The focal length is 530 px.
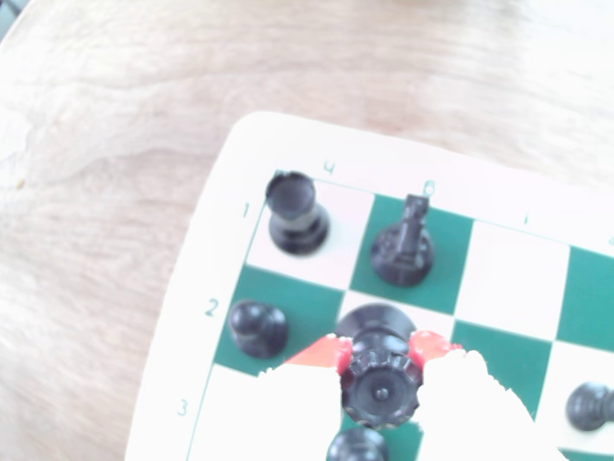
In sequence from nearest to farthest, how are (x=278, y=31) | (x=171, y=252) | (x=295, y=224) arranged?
(x=295, y=224) → (x=171, y=252) → (x=278, y=31)

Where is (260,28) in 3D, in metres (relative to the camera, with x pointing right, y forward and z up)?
(-0.023, 0.221, 0.091)

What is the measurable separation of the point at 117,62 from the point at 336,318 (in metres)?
0.159

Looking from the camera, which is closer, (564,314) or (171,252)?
(564,314)

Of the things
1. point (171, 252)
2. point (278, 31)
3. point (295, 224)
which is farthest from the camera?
point (278, 31)

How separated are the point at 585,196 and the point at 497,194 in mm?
37

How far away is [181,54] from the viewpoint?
8.68 inches

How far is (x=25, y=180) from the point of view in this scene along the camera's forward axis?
8.16 inches

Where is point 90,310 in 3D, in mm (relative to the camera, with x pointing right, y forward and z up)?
(-85, 183, -30)

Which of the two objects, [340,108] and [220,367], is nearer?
[220,367]

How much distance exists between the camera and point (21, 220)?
0.656 feet

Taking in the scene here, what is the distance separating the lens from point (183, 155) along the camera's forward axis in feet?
0.660

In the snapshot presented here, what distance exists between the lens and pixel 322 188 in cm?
19.0

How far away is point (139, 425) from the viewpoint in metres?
0.167

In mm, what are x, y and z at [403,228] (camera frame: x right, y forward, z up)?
(27, 146, 1)

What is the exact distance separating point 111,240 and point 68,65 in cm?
10.7

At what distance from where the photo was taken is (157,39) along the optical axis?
22.6cm

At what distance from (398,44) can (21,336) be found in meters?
0.204

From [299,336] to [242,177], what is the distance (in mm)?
62

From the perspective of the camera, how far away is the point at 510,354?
0.537 feet

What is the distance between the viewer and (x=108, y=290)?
0.185 meters

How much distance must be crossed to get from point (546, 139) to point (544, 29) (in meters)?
0.064

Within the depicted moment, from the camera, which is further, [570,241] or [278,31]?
[278,31]
